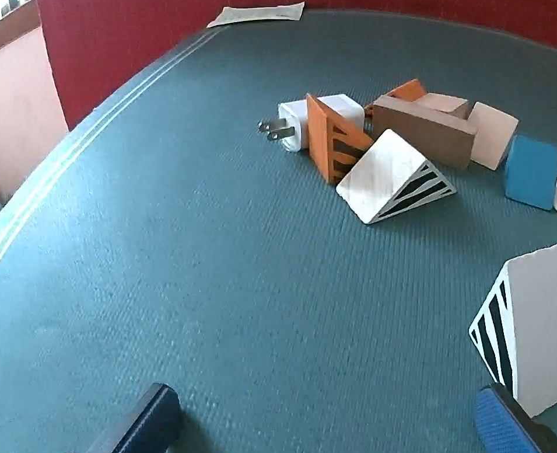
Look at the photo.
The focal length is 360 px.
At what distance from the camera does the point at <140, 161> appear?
roughly 23.8 cm
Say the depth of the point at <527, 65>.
roughly 35.9 cm
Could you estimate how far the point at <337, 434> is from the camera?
roughly 10.2 cm
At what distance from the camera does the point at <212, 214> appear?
roughly 18.7 cm
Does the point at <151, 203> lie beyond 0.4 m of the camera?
no
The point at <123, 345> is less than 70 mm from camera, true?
no
